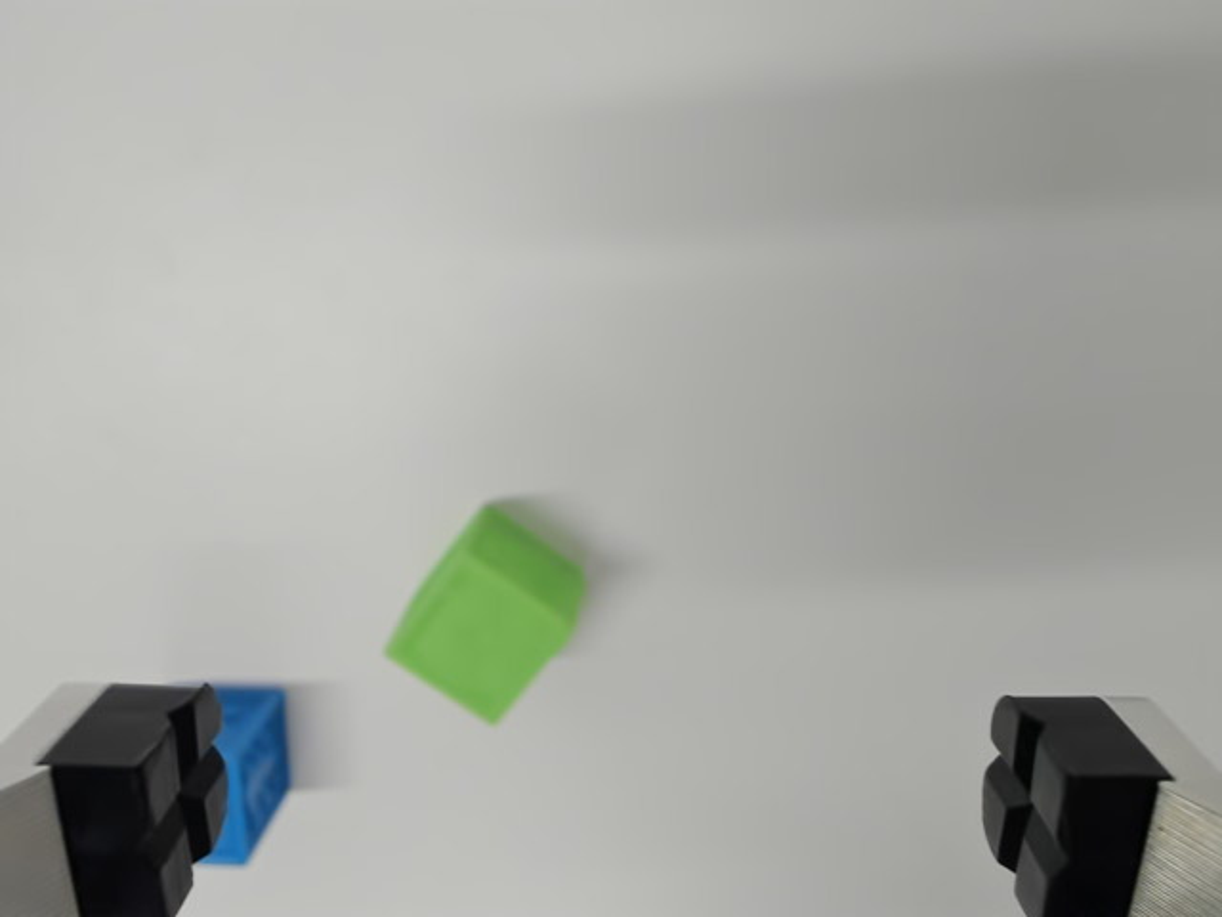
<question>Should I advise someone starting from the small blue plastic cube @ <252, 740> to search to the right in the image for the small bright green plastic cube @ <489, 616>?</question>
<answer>yes</answer>
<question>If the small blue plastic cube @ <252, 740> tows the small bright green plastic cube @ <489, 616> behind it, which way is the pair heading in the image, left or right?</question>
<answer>left</answer>
